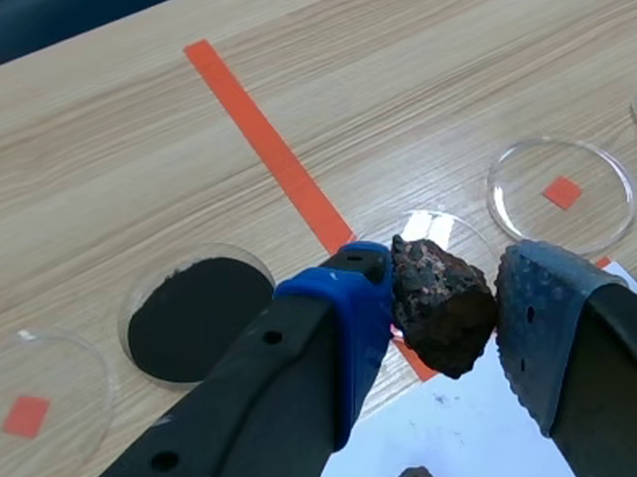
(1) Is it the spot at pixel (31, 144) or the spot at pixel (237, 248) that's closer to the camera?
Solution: Going with the spot at pixel (237, 248).
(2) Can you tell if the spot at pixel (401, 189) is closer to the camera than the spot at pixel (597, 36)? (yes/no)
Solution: Yes.
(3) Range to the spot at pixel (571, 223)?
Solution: It's about 0.376 meters away.
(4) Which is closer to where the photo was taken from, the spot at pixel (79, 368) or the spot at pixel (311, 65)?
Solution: Should be the spot at pixel (79, 368).
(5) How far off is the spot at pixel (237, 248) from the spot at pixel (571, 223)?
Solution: approx 0.202 meters
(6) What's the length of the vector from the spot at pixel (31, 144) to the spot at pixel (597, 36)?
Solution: 0.414 meters or so.
